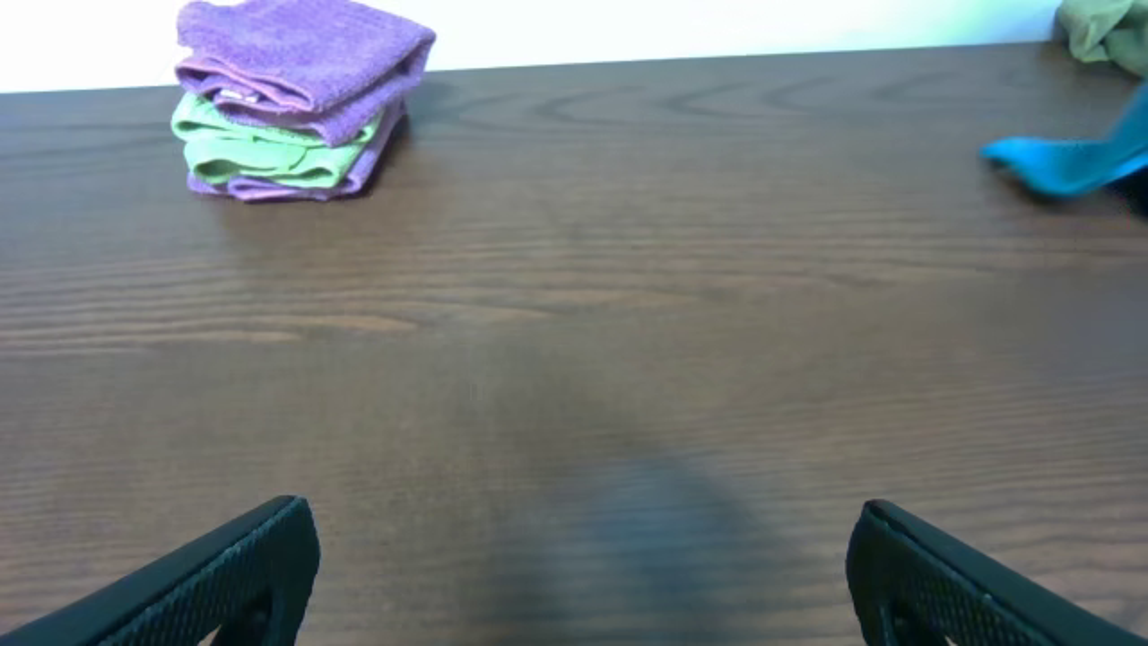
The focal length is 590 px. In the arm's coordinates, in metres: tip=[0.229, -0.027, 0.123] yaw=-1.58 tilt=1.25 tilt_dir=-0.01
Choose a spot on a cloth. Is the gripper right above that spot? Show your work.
Cloth: at (300, 63)
Going straight down, the gripper lands: below the image
Gap right in the image: about -0.181 m
Gap up in the image: about 0.339 m
Image right, in the arm's axes = (cos(yaw), sin(yaw)) = (cos(-1.58), sin(-1.58)) = (-0.009, -1.000)
Image up, in the arm's axes = (-sin(yaw), cos(yaw)) = (1.000, -0.009)
Move = gap right * image right + gap up * image up = -0.181 * (-0.009, -1.000) + 0.339 * (1.000, -0.009) = (0.341, 0.178) m
New position = tip + move = (0.229, -0.027) + (0.341, 0.178) = (0.570, 0.151) m
Distance to move = sqrt(0.341^2 + 0.178^2) = 0.385 m
Lined up (within 0.02 m)? 0.385 >= 0.02, so no
